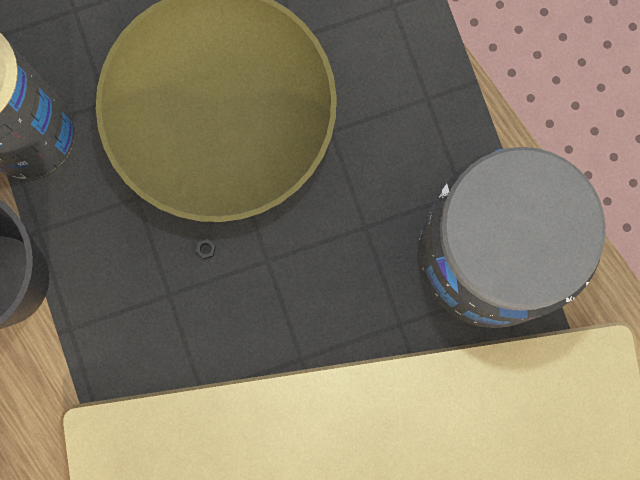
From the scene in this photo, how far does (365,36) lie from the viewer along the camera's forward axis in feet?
2.229

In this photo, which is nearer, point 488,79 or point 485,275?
point 485,275

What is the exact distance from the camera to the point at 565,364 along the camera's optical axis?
643 millimetres

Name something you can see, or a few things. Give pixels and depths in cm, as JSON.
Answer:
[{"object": "bowl", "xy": [216, 106], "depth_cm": 67.1}]

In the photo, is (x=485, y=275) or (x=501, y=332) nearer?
(x=485, y=275)

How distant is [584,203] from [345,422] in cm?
18.2

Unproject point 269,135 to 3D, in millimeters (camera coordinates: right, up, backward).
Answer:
(-29, 59, -668)

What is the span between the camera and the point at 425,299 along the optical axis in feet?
2.166

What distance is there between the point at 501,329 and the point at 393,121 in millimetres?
132

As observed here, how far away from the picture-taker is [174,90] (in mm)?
672

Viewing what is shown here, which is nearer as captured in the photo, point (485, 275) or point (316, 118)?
point (485, 275)

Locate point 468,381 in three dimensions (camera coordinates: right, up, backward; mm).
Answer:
(81, -77, -642)

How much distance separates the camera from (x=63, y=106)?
0.649m

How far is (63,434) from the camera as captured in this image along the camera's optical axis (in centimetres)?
64.1

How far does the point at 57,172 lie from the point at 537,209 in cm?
27.8

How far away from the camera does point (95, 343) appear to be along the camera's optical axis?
65.8 centimetres

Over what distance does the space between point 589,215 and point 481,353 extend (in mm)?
123

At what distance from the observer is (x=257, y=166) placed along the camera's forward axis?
66.6cm
